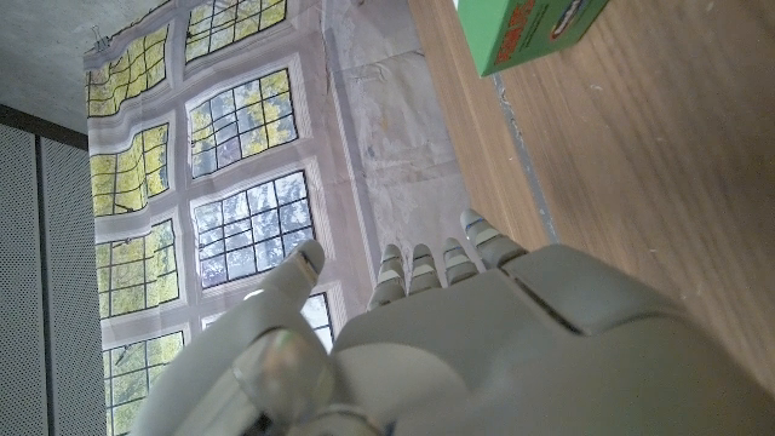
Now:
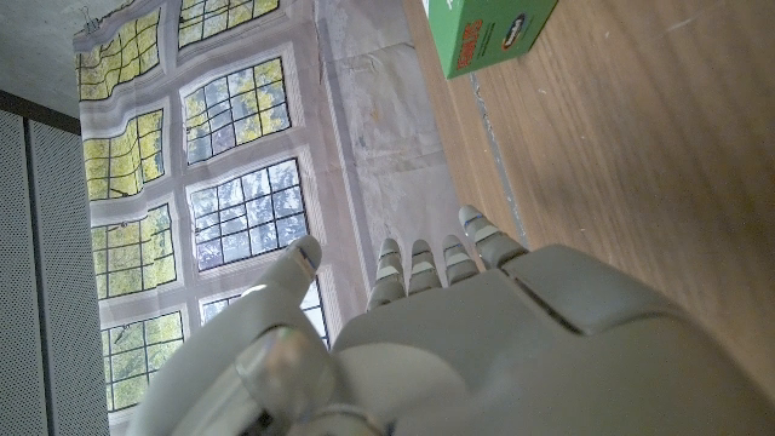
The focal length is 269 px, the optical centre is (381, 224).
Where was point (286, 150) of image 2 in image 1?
[293, 162]
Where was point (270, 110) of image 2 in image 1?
[277, 122]
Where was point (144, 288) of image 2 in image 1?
[147, 307]
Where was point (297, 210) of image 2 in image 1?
[304, 224]
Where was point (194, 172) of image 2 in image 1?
[198, 186]
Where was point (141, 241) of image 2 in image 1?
[144, 258]
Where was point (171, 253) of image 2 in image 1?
[174, 270]
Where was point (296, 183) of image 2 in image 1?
[303, 196]
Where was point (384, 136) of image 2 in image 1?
[394, 145]
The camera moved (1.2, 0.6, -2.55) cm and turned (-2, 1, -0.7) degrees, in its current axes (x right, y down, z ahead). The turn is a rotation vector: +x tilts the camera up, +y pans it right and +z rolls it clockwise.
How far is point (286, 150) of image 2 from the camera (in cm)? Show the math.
In image 1: (293, 162)
Lens distortion: small
Corrected for the turn = (293, 162) rotated by (2, -1, 0.7) degrees = (288, 151)
Disparity in x = 288 - 286 = 2 px, too small to triangulate
Depth ≈ 58.6 cm
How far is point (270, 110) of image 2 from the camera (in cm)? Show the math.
In image 1: (277, 122)
Lens distortion: small, but non-square pixels can throw off triangulation
Depth ≈ 60.3 cm
